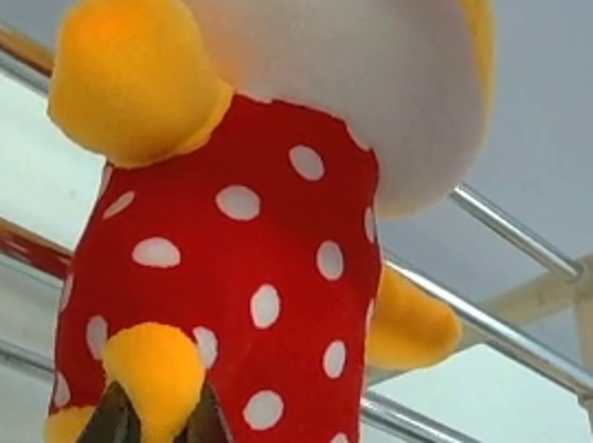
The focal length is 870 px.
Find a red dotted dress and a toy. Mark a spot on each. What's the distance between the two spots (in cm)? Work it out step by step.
Red dotted dress: at (238, 244), depth ≈ 15.7 cm
Toy: at (273, 75), depth ≈ 17.3 cm
Difference across the image ≈ 3.6 cm
Depth difference = 17.3 − 15.7 = 1.6 cm
Distance = √(difference across the image² + depth difference²) = √(3.6² + 1.6²) = 3.9 cm
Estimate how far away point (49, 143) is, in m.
0.48
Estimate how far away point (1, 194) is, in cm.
44.1
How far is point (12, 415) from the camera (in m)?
0.40
